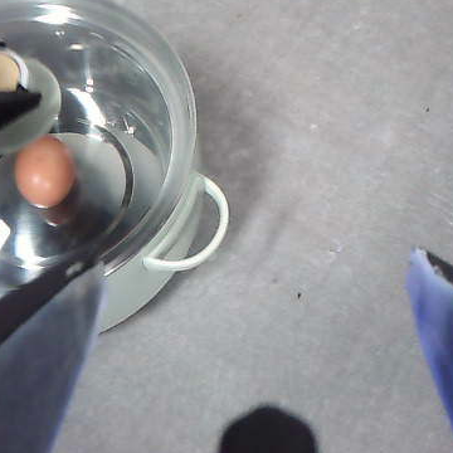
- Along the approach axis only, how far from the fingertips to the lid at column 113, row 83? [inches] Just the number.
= 12.8
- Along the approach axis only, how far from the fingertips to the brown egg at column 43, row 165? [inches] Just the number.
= 10.8
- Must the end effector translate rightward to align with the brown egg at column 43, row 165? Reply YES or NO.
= NO.
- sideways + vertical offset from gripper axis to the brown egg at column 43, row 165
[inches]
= left 6.3, down 3.5
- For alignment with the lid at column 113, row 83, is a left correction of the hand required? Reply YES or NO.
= YES.
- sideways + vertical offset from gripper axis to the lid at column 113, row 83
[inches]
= left 4.5, down 1.6
